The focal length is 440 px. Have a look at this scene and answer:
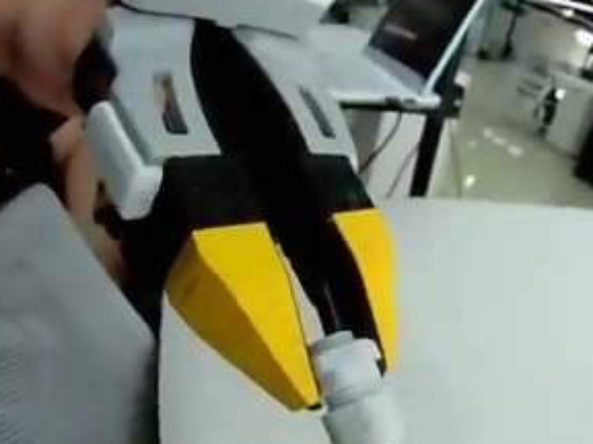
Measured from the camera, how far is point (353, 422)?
0.318 feet

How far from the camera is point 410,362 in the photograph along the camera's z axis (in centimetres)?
34.2

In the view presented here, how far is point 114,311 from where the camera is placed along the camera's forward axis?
12.90 inches

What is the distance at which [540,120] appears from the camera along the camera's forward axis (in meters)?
3.963

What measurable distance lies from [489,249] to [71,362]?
477mm

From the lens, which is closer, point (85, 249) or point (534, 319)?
point (85, 249)

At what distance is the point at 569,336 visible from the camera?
1.246 feet

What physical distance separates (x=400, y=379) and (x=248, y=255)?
27.0 centimetres

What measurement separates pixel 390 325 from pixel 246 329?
4.5 centimetres

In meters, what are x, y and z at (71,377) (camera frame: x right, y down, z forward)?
(-0.157, 0.092, 0.253)

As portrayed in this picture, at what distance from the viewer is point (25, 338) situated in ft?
0.753

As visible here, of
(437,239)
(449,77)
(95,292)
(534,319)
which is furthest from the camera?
(449,77)

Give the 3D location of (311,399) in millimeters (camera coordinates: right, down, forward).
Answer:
(3, 42, 97)

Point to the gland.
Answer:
[353, 393]

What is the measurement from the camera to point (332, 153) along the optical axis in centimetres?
14.4

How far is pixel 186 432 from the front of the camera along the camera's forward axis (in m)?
0.276

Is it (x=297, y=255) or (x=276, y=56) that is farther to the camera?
(x=276, y=56)

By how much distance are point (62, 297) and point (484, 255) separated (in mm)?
458
